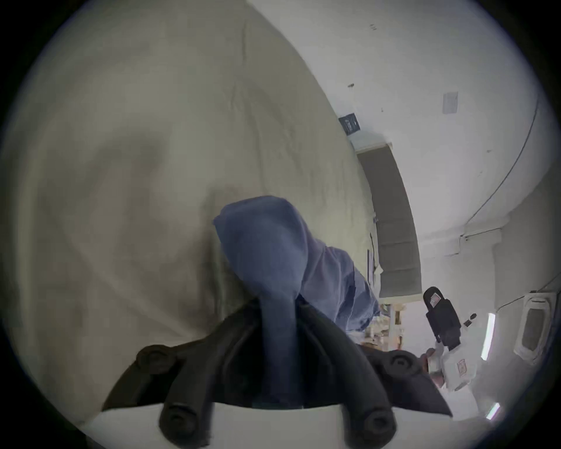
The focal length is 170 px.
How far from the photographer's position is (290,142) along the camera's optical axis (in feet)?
0.71

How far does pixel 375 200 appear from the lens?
1.02m

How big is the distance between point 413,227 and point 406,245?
130 millimetres

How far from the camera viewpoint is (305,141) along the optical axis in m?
0.27

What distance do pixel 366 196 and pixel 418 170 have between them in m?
1.15

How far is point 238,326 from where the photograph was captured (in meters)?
0.07

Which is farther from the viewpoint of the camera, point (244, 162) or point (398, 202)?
point (398, 202)

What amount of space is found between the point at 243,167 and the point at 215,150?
3.0 cm

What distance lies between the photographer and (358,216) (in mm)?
601

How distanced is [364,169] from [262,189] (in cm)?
126.0

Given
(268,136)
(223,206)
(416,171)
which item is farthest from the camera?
(416,171)

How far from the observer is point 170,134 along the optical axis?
3.16 inches

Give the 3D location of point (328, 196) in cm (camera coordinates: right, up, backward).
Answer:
(9.7, 5.8, -32.4)

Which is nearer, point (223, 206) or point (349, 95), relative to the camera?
point (223, 206)

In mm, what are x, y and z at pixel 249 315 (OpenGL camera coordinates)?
(-16, -47, -77)

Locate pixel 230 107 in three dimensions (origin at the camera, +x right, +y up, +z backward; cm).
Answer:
(-4.7, 10.9, -12.3)

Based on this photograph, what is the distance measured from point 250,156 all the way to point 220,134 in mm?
36

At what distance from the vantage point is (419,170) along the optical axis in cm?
133.3

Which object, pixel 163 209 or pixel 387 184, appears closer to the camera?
pixel 163 209

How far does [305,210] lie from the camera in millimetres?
224

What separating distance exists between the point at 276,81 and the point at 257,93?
96 mm

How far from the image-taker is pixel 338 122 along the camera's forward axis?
820mm

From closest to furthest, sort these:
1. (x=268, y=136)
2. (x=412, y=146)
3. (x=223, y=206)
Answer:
1. (x=223, y=206)
2. (x=268, y=136)
3. (x=412, y=146)
